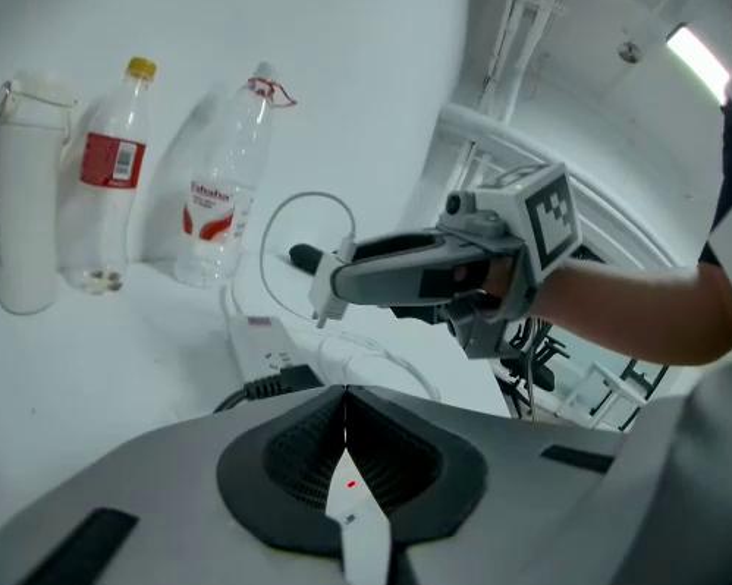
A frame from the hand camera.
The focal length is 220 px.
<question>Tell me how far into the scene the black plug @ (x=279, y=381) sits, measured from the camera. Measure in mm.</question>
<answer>Approximately 163mm.</answer>
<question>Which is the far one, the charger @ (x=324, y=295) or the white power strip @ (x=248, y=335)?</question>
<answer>The white power strip is the farther one.</answer>
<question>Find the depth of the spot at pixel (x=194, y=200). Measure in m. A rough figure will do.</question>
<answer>Maybe 0.21m.</answer>
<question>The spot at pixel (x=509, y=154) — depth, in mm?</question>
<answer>1529mm from the camera.</answer>
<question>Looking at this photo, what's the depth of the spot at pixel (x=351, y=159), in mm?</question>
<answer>I'd say 661mm.</answer>
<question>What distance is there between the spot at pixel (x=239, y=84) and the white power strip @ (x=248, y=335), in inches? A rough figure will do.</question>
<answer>Approximately 14in.</answer>
